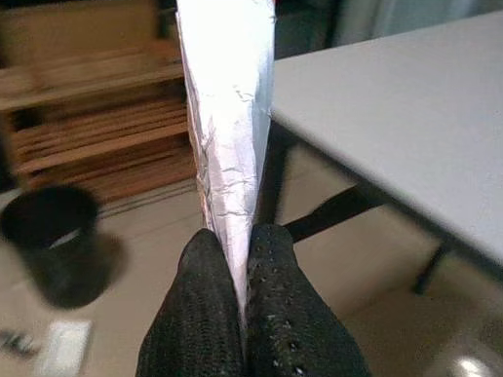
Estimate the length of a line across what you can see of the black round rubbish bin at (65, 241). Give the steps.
Real size: about 18.1 cm
Opposite edges: (27, 266), (94, 223)
Size in pixels = sqrt((94 - 27)^2 + (266 - 223)^2) = 80 px
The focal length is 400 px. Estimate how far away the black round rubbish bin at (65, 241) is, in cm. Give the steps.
Depth = focal length * real size / size in pixels = 400 * 18.1 / 80 = 90.5 cm
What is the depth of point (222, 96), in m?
0.089
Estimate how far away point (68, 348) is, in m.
0.939
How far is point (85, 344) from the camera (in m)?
0.951
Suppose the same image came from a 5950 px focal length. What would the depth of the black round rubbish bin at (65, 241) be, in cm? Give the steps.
Depth = focal length * real size / size in pixels = 5950 * 18.1 / 80 = 1346.2 cm
